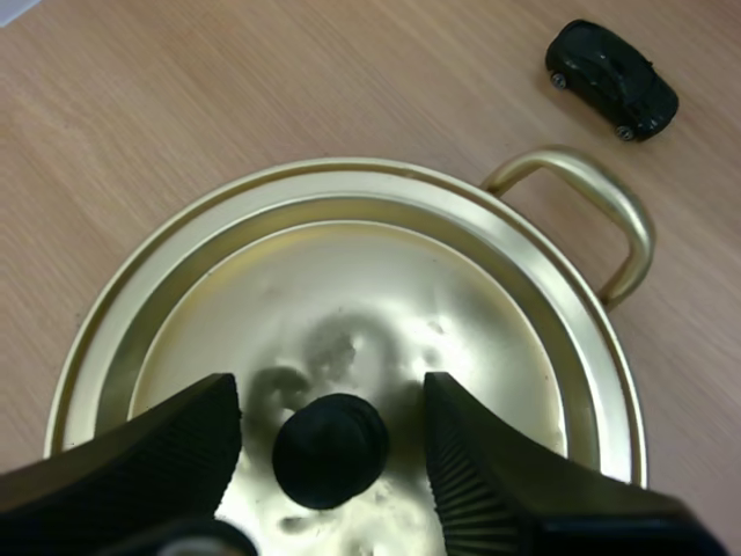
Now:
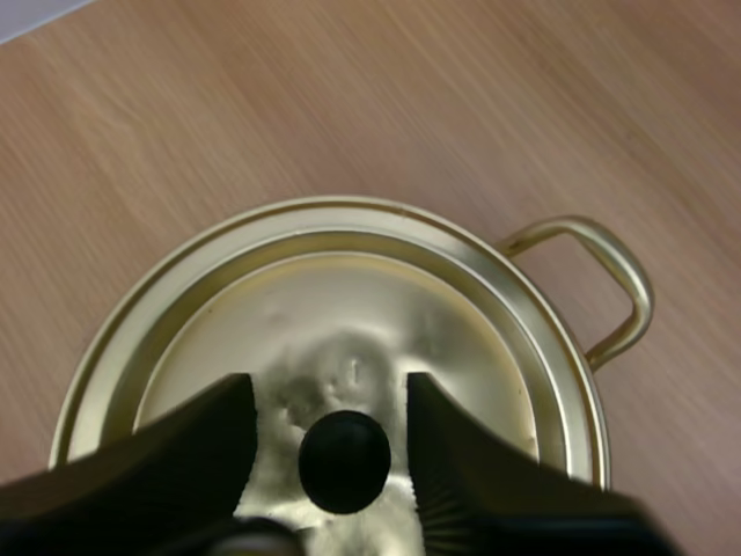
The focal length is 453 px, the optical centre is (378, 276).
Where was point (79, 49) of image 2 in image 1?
[21, 59]
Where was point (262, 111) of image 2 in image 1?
[213, 95]
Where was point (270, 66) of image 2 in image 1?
[217, 46]
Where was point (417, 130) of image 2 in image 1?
[380, 89]
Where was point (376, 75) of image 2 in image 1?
[330, 37]
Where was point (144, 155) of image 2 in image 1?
[98, 160]
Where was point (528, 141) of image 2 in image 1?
[505, 82]
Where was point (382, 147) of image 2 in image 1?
[344, 113]
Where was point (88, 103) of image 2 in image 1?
[37, 114]
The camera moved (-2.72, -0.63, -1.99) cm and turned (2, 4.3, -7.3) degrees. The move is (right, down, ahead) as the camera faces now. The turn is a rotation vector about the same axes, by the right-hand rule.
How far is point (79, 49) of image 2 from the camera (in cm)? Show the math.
Match in image 1: (21, 59)
Lens distortion: small
Without the rotation = (21, 59) rotated by (-2, -4.3, 7.3) degrees = (2, 18)
Parallax in x = 2 - 79 = -77 px
Pixels from centre = 2 - 378 = -376 px
Depth = (focal length * move right - pixels from centre * move ahead) / parallax = (453 * (-2.72) - (-376) * (-1.99)) / (-77) = (-1232.16 - 748.24) / (-77) = -1980.4 / (-77) = 25.7 cm
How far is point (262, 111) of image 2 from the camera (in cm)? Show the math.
Match in image 1: (213, 95)
Lens distortion: small
Without the rotation = (213, 95) rotated by (-2, -4.3, 7.3) degrees = (200, 86)
Parallax in x = 200 - 262 = -62 px
Pixels from centre = 200 - 378 = -178 px
Depth = (focal length * move right - pixels from centre * move ahead) / parallax = (453 * (-2.72) - (-178) * (-1.99)) / (-62) = (-1232.16 - 354.22) / (-62) = -1586.38 / (-62) = 25.6 cm
